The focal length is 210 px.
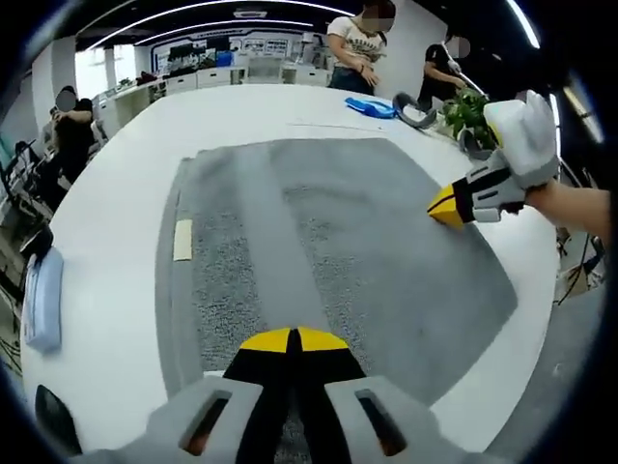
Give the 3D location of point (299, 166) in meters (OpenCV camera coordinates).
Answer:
(-0.002, -0.079, 0.228)

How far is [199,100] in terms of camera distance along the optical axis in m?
0.50

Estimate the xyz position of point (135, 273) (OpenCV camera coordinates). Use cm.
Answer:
(-14.0, 3.2, 12.9)

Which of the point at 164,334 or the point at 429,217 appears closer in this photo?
the point at 164,334

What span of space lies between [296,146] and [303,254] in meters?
0.19

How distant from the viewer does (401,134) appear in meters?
0.44

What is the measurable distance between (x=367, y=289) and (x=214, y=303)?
0.353ft

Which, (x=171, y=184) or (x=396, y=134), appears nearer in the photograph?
(x=171, y=184)

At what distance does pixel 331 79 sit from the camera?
103.1 centimetres

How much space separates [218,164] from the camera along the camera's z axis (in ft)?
0.69

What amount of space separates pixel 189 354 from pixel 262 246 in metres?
0.10

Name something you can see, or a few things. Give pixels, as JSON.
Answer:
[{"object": "white table", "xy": [116, 222]}]

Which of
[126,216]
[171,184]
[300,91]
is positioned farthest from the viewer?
[300,91]

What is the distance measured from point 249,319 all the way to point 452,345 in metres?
0.16

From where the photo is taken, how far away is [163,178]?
0.21 metres

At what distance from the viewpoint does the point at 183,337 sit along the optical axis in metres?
0.10

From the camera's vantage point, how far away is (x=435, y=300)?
13.9cm

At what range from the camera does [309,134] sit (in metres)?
0.33
